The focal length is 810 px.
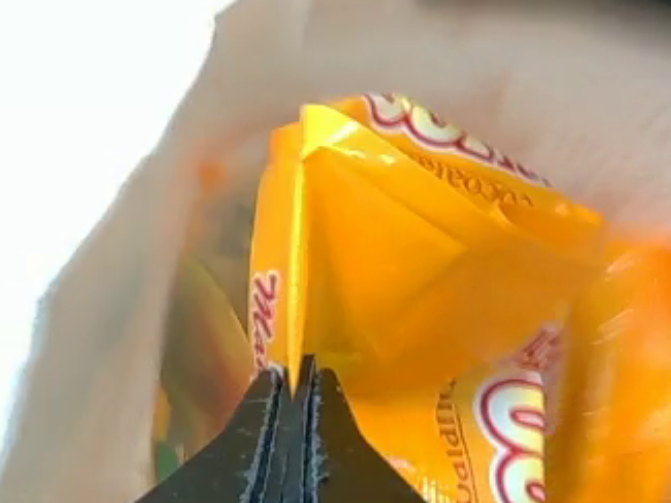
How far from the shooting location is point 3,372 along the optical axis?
1.342 ft

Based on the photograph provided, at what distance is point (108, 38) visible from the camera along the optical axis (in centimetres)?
52.6

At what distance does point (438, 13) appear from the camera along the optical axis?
0.186 m

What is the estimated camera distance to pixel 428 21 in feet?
0.621

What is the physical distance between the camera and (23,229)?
1.482ft

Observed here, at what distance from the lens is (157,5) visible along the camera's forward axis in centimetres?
54.2

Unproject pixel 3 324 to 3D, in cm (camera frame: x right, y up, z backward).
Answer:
(-17.5, -3.9, -42.2)

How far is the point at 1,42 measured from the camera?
1.707 ft

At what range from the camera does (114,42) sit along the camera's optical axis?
0.524m

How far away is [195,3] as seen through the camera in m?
0.544
